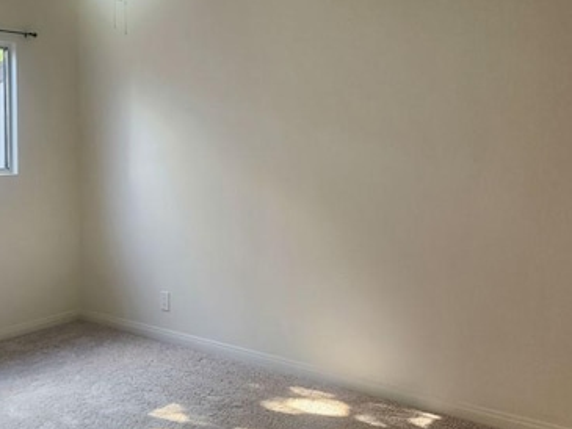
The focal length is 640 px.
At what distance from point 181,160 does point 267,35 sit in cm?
97

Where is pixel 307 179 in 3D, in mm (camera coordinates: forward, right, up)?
(3604, 116, 196)

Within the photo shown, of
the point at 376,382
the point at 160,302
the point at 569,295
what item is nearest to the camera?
the point at 569,295

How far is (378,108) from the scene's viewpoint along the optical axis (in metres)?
3.34

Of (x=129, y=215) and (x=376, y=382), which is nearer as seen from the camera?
(x=376, y=382)

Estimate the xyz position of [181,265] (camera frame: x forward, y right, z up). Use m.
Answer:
(4.15, -0.69, -0.33)

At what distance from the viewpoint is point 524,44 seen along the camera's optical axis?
293cm

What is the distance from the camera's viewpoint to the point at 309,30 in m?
3.53

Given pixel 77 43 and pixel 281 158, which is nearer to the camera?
pixel 281 158

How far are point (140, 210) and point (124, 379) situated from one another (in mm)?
1236

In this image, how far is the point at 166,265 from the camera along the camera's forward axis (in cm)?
422

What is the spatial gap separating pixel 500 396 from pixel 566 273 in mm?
659

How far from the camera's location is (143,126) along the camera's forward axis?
4.25 metres

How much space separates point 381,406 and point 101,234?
92.3 inches

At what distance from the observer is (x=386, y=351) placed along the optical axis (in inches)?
135

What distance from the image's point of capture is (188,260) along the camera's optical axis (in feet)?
13.5

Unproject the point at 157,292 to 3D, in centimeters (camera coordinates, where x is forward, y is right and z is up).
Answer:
(429, -87, -52)

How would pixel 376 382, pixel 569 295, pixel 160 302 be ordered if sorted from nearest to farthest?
pixel 569 295
pixel 376 382
pixel 160 302

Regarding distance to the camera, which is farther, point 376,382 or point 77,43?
point 77,43

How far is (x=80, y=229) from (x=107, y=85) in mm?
1082

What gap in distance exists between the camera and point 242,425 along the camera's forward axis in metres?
3.02

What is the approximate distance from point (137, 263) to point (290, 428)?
184cm

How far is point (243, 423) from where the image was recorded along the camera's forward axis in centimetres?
304
